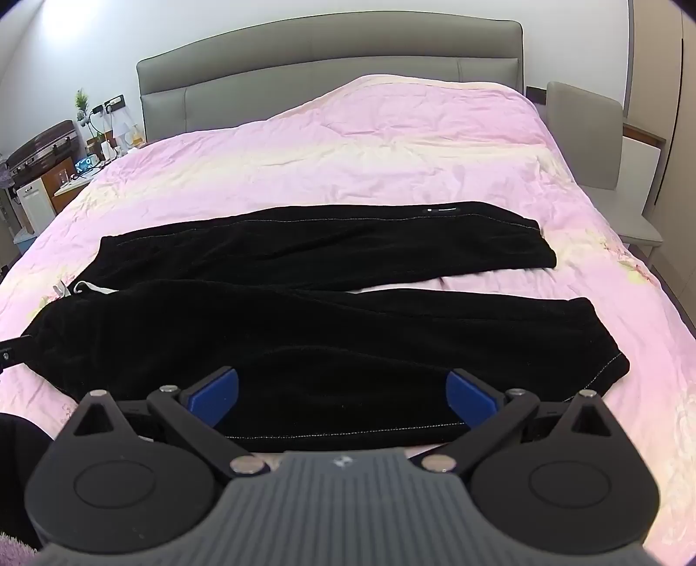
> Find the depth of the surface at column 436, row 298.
40.3 cm.
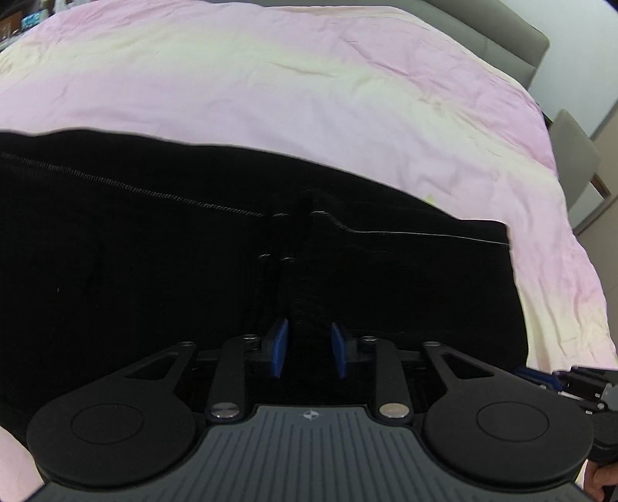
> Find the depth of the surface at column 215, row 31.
42.4 cm.
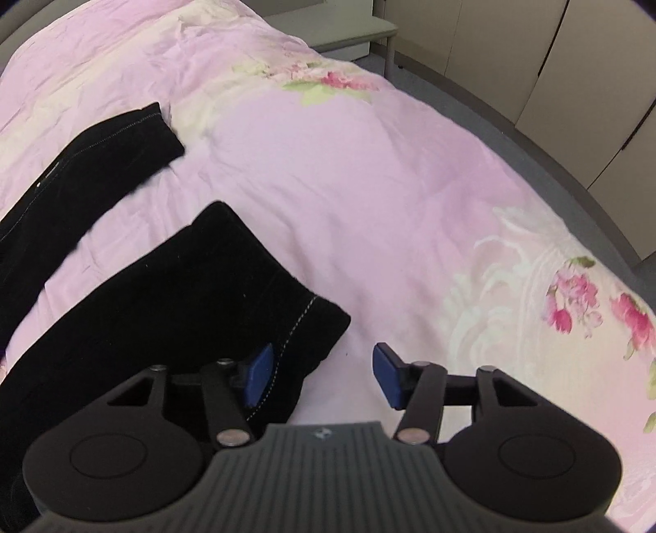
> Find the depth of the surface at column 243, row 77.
32.2 cm.
